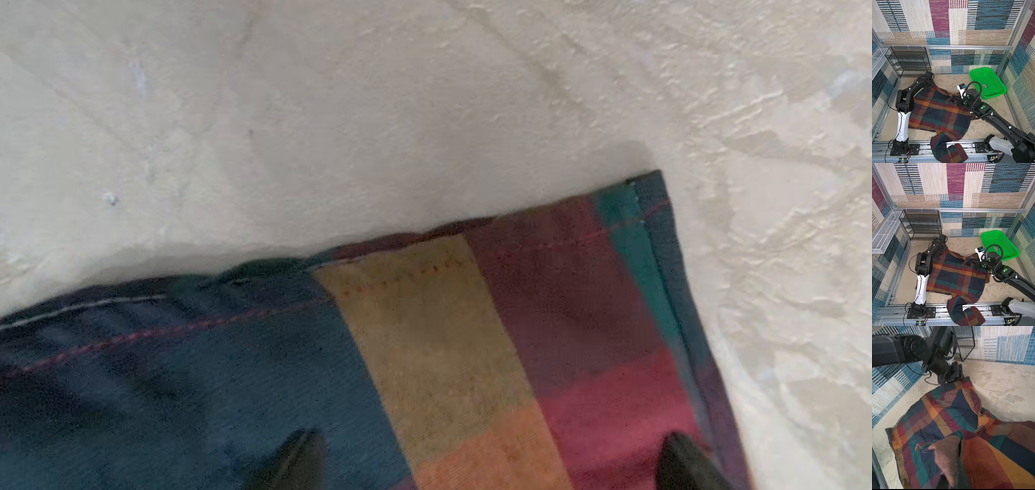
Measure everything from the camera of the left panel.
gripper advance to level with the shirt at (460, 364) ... 28 millimetres.
